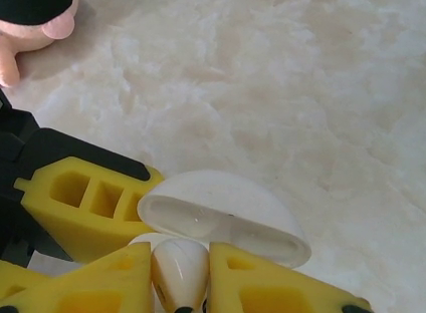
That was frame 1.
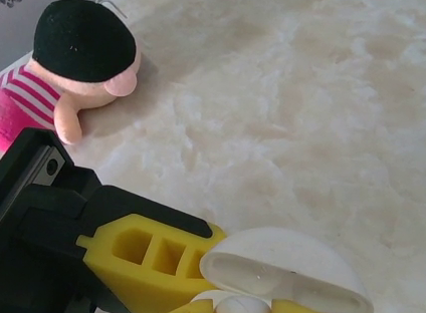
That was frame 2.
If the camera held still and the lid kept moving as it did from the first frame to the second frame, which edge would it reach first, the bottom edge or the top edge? the bottom edge
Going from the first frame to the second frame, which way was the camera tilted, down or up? up
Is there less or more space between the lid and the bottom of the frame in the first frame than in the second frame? more
